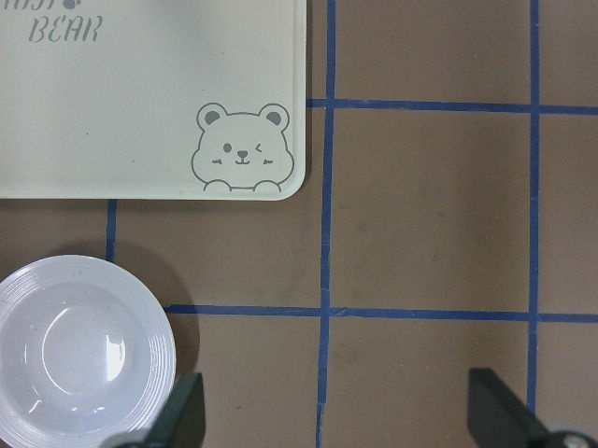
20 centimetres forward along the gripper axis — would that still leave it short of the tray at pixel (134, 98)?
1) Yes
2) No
1)
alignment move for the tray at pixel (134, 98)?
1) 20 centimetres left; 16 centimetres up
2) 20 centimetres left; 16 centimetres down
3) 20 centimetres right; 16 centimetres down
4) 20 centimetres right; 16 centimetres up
1)
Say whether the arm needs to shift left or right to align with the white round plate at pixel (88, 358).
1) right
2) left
2)
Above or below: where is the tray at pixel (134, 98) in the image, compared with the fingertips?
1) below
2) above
2)
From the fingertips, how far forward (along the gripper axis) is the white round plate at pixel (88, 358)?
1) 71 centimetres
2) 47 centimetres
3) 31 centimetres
3)
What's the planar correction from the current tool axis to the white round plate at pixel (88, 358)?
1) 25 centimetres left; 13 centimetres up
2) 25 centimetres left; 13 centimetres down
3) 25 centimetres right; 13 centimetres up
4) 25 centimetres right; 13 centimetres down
2)
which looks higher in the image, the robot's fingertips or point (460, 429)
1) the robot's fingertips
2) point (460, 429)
1)
